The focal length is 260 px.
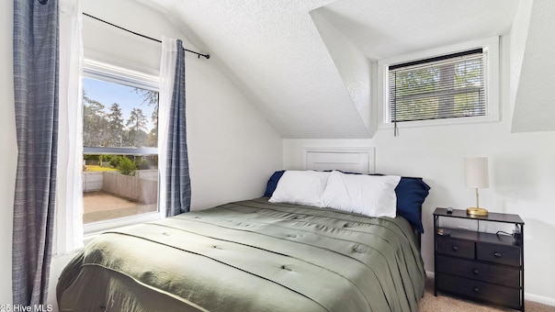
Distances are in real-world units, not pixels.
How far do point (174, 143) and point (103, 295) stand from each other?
1.19m

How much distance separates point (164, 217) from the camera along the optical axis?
2.21 m

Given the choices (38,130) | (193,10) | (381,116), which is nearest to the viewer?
(38,130)

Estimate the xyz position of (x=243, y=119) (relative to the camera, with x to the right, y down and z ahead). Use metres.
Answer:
(-0.39, -0.42, 3.03)

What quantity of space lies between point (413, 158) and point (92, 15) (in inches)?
117

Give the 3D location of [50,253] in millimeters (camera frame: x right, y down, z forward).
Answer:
(-1350, 583, 1547)

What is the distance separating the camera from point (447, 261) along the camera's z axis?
211cm

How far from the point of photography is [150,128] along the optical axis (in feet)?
7.57

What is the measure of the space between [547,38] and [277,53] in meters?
1.78

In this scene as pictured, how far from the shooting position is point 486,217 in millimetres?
2042

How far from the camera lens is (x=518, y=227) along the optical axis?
2015 mm

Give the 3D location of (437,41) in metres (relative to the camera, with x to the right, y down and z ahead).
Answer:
(1.48, -1.05, 2.43)

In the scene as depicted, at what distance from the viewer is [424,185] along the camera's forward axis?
241 centimetres

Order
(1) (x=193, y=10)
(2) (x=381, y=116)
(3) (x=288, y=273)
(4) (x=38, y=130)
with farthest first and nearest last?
(2) (x=381, y=116)
(1) (x=193, y=10)
(4) (x=38, y=130)
(3) (x=288, y=273)

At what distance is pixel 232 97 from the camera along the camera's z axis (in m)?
2.91

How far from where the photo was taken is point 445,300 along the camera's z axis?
2.09m

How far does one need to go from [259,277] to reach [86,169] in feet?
5.43

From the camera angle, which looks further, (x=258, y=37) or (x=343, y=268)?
(x=258, y=37)

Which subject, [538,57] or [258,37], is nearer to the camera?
[538,57]

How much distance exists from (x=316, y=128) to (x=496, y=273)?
2.02 metres

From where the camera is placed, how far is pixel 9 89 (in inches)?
59.6

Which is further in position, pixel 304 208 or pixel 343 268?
pixel 304 208

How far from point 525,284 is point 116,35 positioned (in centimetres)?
383
